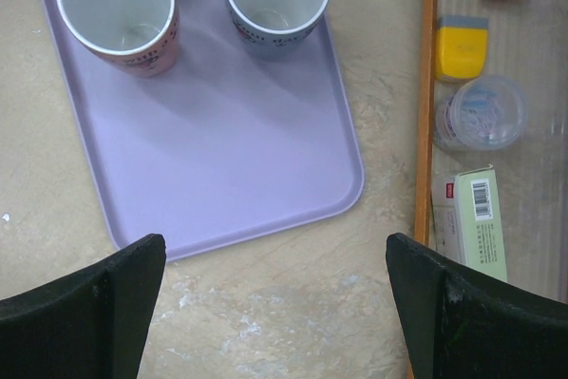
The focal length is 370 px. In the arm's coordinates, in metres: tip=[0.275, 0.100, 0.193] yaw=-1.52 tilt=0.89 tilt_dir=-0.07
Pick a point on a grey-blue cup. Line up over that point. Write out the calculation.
Grey-blue cup: at (276, 5)
Spot straight below the gripper: (249, 216)
Offset right in the picture ≈ 0.024 m
Offset up in the picture ≈ 0.179 m
Picture right, in the arm's axes = (cos(yaw), sin(yaw)) = (cos(-1.52), sin(-1.52)) = (0.051, -0.999)
Picture up, in the arm's axes = (-sin(yaw), cos(yaw)) = (0.999, 0.051)
Move = offset right * picture right + offset up * picture up = 0.024 * (0.051, -0.999) + 0.179 * (0.999, 0.051) = (0.180, -0.015) m
New position = tip + move = (0.275, 0.100) + (0.180, -0.015) = (0.455, 0.085) m
Distance to move = sqrt(0.180^2 + (-0.015)^2) = 0.181 m
Lined up already (within 0.02 m)? 0.181 >= 0.02, so no
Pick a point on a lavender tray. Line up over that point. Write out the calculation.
Lavender tray: at (230, 148)
Spot straight below the gripper: (249, 216)
Offset right in the picture ≈ -0.016 m
Offset up in the picture ≈ 0.059 m
Picture right, in the arm's axes = (cos(yaw), sin(yaw)) = (cos(-1.52), sin(-1.52)) = (0.051, -0.999)
Picture up, in the arm's axes = (-sin(yaw), cos(yaw)) = (0.999, 0.051)
Move = offset right * picture right + offset up * picture up = -0.016 * (0.051, -0.999) + 0.059 * (0.999, 0.051) = (0.058, 0.019) m
New position = tip + move = (0.275, 0.100) + (0.058, 0.019) = (0.333, 0.119) m
Distance to move = sqrt(0.058^2 + 0.019^2) = 0.061 m
Lined up already (within 0.02 m)? 0.061 >= 0.02, so no
